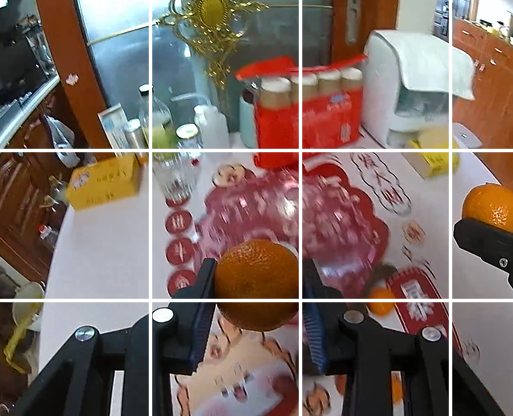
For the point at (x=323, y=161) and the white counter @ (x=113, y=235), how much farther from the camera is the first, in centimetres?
11.0
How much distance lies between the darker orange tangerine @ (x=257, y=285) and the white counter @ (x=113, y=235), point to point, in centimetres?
48.6
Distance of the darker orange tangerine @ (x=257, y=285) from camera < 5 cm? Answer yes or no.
No.
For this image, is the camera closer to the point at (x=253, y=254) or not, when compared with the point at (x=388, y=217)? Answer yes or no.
Yes.
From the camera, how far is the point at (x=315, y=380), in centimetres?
30.8
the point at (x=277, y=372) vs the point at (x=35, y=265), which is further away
point at (x=35, y=265)
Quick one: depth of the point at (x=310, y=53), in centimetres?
59.3
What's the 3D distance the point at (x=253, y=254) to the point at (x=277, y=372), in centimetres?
30.4
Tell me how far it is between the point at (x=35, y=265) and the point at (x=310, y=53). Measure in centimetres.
153.2
